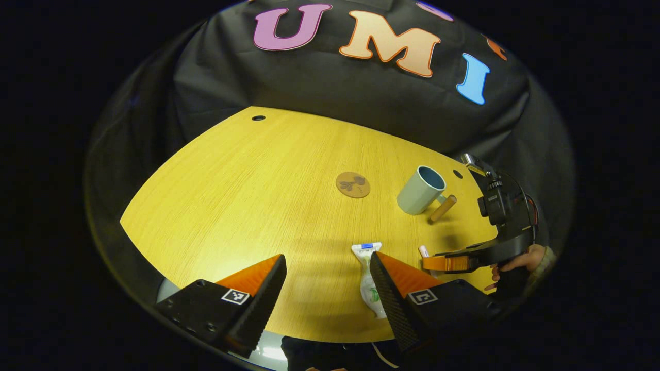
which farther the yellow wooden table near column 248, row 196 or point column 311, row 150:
point column 311, row 150
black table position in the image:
black table not found
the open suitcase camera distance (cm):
not in the image
